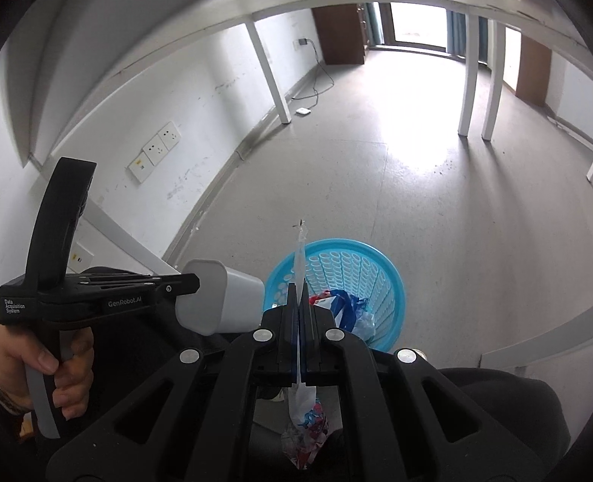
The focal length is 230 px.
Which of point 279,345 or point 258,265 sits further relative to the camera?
point 258,265

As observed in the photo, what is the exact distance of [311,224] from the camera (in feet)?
2.672

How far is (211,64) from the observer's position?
75.8 centimetres

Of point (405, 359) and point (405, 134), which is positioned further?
point (405, 134)

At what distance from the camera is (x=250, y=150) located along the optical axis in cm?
117.3

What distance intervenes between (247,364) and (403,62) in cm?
259.0

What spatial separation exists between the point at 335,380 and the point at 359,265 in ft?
1.419

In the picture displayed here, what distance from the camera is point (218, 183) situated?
40.33 inches

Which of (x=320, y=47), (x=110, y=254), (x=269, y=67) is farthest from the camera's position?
(x=320, y=47)

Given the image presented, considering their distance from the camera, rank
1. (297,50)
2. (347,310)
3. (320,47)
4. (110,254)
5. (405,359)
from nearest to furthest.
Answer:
1. (405,359)
2. (347,310)
3. (110,254)
4. (297,50)
5. (320,47)

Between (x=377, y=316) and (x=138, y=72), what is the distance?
3.469 feet

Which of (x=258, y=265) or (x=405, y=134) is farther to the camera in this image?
(x=405, y=134)

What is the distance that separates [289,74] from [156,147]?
1.192 metres

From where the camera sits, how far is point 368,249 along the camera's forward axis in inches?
17.04

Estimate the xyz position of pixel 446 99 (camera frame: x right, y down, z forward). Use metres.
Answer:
(1.010, -0.938, 1.098)

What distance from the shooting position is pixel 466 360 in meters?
0.440

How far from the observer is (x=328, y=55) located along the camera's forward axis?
1.719m

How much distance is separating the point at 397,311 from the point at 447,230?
472 mm

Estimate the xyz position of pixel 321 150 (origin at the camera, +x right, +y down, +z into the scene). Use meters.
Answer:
(0.118, -0.422, 1.030)

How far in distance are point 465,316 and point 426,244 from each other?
0.861ft

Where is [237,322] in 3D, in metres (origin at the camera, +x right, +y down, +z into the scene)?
(-0.046, 0.064, 0.172)

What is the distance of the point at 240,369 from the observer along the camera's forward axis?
0.063 metres

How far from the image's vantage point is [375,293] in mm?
504
